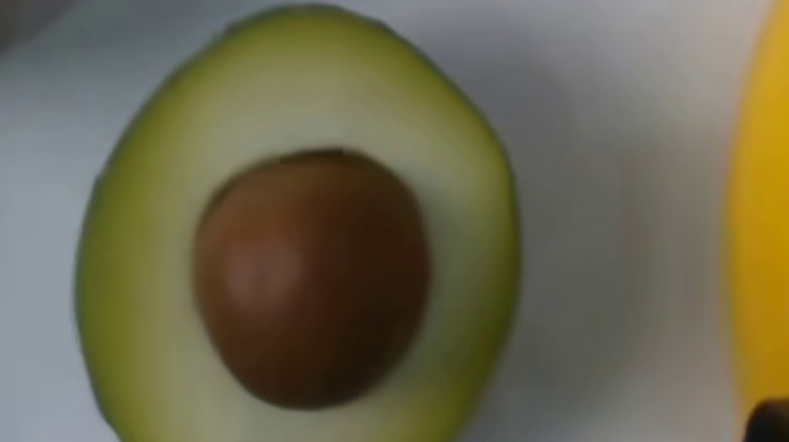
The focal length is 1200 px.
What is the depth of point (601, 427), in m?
0.221
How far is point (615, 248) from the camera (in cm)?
21.3
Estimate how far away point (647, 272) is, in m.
0.212
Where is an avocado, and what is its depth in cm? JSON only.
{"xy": [306, 292], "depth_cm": 16.2}
